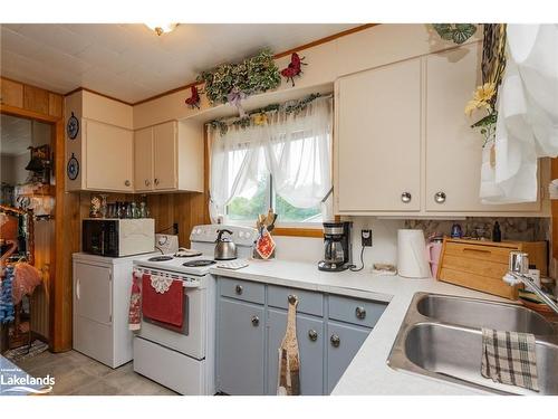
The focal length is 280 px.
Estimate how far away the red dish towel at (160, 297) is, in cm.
192.6
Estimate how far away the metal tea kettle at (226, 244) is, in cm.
219.3
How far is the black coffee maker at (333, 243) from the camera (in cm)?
179.0
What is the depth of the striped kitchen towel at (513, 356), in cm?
88.2
